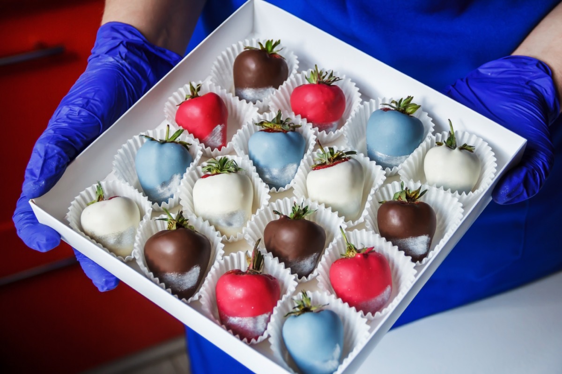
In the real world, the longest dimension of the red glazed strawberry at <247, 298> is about 6.0 cm.
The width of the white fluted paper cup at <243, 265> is 5.9 cm.
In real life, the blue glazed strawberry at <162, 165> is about 5.2 cm long.
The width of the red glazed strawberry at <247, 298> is 3.7 cm.
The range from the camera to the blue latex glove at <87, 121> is 60.4 cm.
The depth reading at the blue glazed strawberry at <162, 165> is 57.5 cm.
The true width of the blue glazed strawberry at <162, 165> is 3.5 cm.
